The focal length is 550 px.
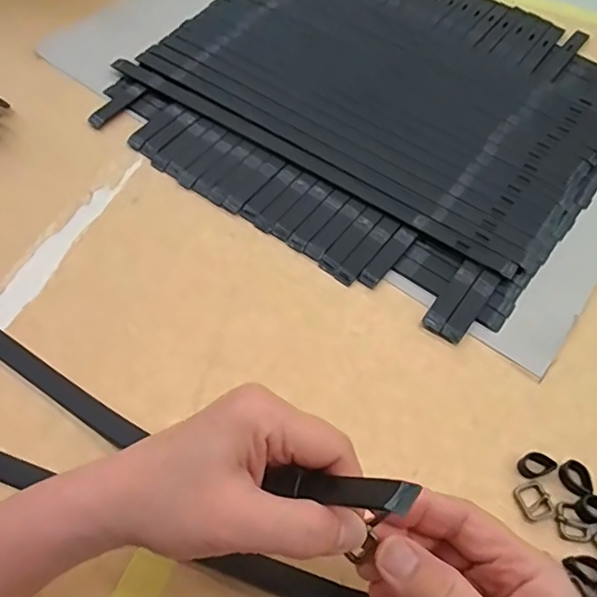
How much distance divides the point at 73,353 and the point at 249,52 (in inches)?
13.96

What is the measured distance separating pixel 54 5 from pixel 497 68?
607mm

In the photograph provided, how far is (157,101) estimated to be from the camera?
1.686 feet

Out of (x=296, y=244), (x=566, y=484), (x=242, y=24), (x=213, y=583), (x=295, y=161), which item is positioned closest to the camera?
(x=213, y=583)

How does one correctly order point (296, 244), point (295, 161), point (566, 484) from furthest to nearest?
1. point (295, 161)
2. point (296, 244)
3. point (566, 484)

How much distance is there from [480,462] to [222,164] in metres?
0.311

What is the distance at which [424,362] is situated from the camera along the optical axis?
1.289ft

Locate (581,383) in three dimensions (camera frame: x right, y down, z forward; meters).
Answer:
(0.201, 0.061, 0.390)

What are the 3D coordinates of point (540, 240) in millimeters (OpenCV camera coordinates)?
(197, -47, 447)

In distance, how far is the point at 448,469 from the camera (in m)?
0.352

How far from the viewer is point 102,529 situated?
0.231 meters

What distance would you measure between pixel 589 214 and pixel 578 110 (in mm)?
126

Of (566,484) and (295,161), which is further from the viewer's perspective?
(295,161)

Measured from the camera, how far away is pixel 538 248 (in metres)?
0.444

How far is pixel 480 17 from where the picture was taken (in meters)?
0.608

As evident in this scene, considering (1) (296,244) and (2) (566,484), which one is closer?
(2) (566,484)

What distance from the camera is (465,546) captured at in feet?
0.823

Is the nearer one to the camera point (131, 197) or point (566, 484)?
point (566, 484)

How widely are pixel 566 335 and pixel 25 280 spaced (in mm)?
404

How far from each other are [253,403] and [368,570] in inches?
3.70

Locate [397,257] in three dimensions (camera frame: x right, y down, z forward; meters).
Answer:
(0.078, -0.032, 0.433)

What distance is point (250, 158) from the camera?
478mm

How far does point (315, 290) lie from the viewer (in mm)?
417
